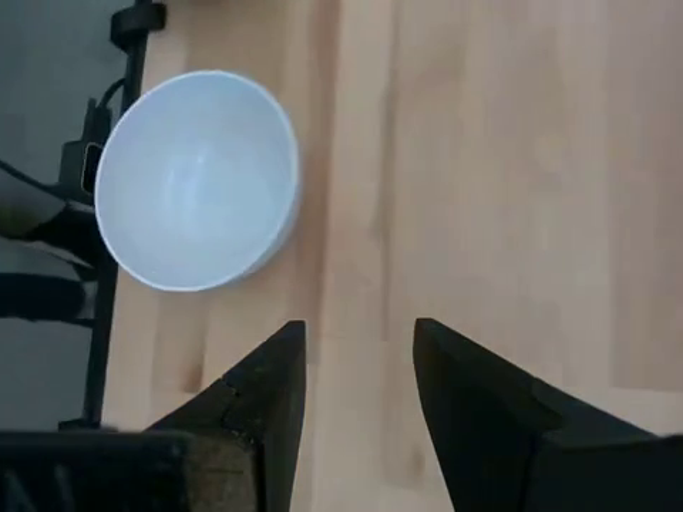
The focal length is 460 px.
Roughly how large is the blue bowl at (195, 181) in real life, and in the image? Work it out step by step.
Real size ≈ 15.0 cm
Edge pixels: (197, 71), (197, 290)
Size in the image = 290 - 71 = 219 px
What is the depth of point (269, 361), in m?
0.08
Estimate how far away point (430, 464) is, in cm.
30.2
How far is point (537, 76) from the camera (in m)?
0.32
